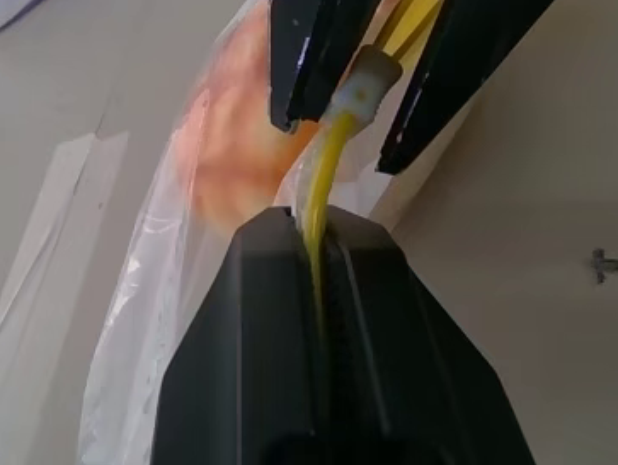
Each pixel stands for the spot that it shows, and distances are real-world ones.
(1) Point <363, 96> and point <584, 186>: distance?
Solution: 7.4 cm
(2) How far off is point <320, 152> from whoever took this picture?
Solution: 8.8 cm
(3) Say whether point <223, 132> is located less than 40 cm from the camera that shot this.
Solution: yes
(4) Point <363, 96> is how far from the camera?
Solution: 9.0 cm
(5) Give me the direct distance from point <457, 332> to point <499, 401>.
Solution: 0.8 cm
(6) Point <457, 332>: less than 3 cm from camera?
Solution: no
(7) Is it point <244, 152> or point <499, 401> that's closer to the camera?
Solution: point <499, 401>
